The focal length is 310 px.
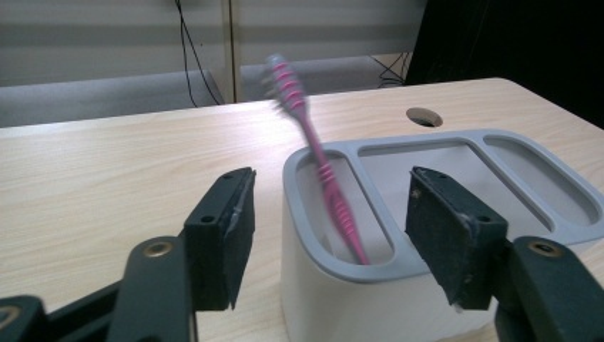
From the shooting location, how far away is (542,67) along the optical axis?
101.2 centimetres

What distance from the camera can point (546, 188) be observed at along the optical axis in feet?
0.543

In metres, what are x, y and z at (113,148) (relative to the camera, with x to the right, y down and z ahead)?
(-0.190, -0.023, 0.310)

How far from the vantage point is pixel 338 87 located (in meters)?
1.842

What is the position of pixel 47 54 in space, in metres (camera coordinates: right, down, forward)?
(-0.916, -0.419, 1.104)

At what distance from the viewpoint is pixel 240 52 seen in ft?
4.587

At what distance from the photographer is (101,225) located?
0.242m

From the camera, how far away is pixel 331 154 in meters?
0.159

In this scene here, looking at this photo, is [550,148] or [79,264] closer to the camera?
[79,264]

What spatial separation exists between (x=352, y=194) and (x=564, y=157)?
36.7 cm

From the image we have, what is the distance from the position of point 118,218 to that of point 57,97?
1.640 meters

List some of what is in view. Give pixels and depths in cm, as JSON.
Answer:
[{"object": "pink toothbrush", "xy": [321, 171], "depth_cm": 15.0}, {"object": "grey-and-white holder", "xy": [456, 140], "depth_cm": 17.6}]

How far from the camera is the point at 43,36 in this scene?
3.491ft

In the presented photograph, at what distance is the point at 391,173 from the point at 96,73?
139.1cm

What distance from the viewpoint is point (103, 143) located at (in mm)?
316

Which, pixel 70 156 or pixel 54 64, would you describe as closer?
pixel 70 156

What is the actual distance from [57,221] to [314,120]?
27.0 centimetres
